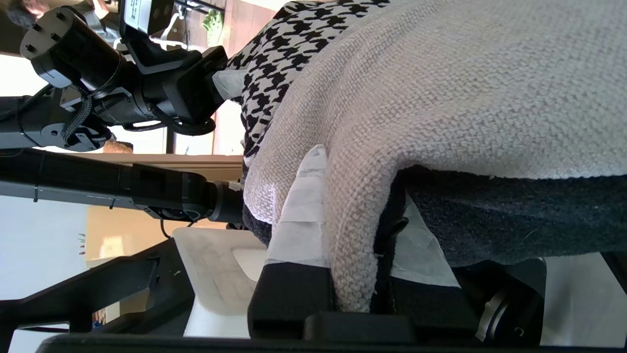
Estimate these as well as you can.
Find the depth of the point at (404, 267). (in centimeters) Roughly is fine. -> 8
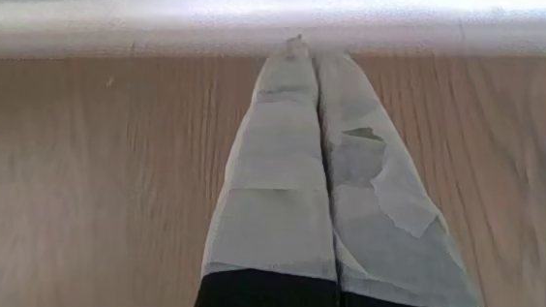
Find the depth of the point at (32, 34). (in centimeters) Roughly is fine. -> 32
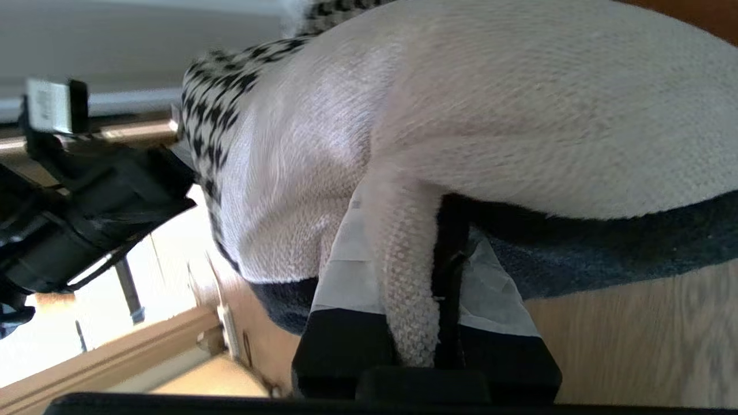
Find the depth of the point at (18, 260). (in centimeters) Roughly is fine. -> 29
